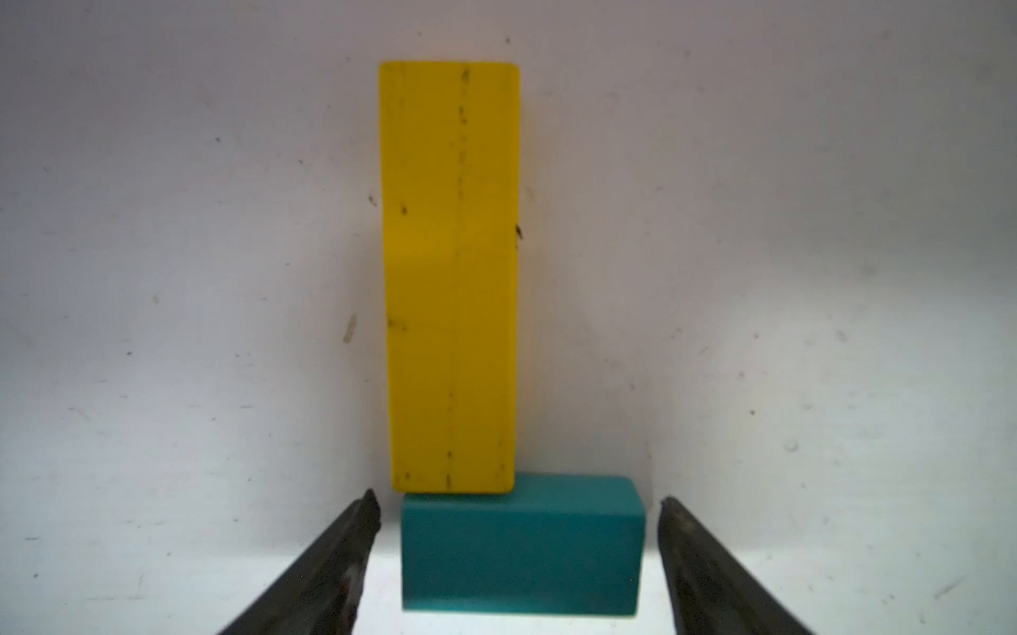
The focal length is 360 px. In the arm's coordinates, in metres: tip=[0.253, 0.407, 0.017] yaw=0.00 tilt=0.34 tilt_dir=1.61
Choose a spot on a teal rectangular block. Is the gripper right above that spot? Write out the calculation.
Teal rectangular block: at (519, 543)
Going straight down, the gripper lands at: (509, 518)
Gap right in the picture ≈ 0.002 m
Gap up in the picture ≈ 0.000 m
Picture right, in the arm's axes = (cos(yaw), sin(yaw)) = (cos(0.00), sin(0.00)) = (1.000, 0.000)
Picture up, in the arm's axes = (-sin(yaw), cos(yaw)) = (0.000, 1.000)
Move = gap right · picture right + gap up · picture up = 0.002 · (1.000, 0.000) + 0.000 · (0.000, 1.000) = (0.002, 0.000) m
New position = tip + move = (0.253, 0.407) + (0.002, 0.000) = (0.255, 0.407) m
Distance to move = √(0.002² + 0.000²) = 0.002 m
Lined up (within 0.02 m)? 0.002 < 0.02, so yes
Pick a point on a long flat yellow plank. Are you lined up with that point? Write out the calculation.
Long flat yellow plank: at (452, 274)
Going straight down, the gripper lands at: (509, 518)
Gap right in the picture ≈ -0.013 m
Gap up in the picture ≈ 0.061 m
Picture right, in the arm's axes = (cos(yaw), sin(yaw)) = (cos(0.00), sin(0.00)) = (1.000, 0.000)
Picture up, in the arm's axes = (-sin(yaw), cos(yaw)) = (0.000, 1.000)
Move = gap right · picture right + gap up · picture up = -0.013 · (1.000, 0.000) + 0.061 · (0.000, 1.000) = (-0.013, 0.061) m
New position = tip + move = (0.253, 0.407) + (-0.013, 0.061) = (0.240, 0.468) m
Distance to move = √((-0.013)² + 0.061²) = 0.062 m
Lined up (within 0.02 m)? 0.062 ≥ 0.02, so no
